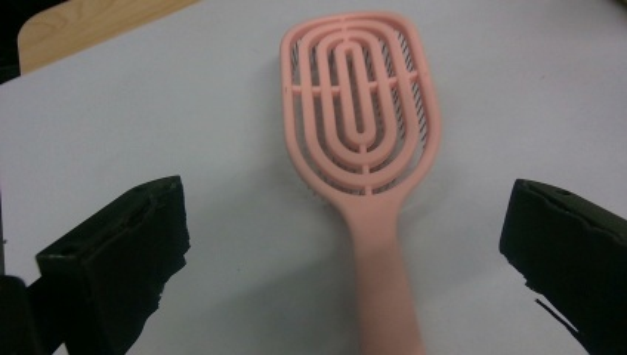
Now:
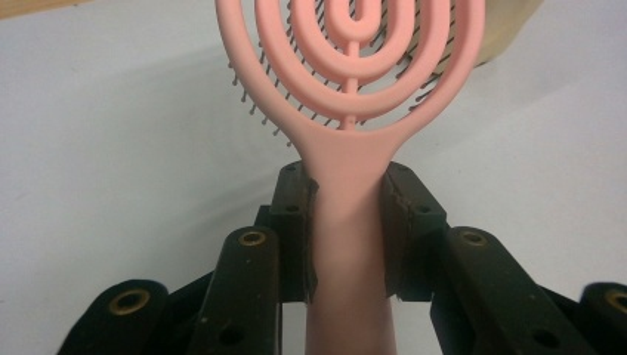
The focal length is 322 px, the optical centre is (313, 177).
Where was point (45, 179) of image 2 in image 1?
[252, 159]
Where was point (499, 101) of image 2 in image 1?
out of view
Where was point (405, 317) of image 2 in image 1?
out of view
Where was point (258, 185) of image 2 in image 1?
[455, 168]
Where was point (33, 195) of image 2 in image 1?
[245, 174]
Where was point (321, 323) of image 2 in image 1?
moved
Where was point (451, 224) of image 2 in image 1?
out of view
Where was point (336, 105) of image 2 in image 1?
moved
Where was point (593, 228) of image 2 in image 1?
out of view
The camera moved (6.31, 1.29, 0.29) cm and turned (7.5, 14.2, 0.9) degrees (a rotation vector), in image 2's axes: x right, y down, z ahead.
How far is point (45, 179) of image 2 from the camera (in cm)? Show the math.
Match in image 1: (252, 159)
Lens distortion: small
Corrected for the turn = (252, 159) rotated by (-7.5, -14.2, -0.9) degrees = (163, 203)
Disparity in x = 163 - 45 = 118 px
Pixels from centre = 163 - 313 = -150 px
Depth = (focal length × move right - pixels from centre × move ahead) / disparity = (322 × 6.31 - (-150) × 0.29) / 118 = (2031.82 - (-43.5)) / 118 = 2075.32 / 118 = 17.6 cm
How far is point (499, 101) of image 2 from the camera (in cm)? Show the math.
Match in image 1: out of view, so can't triangulate
Depth by eye ≈ 23.3 cm
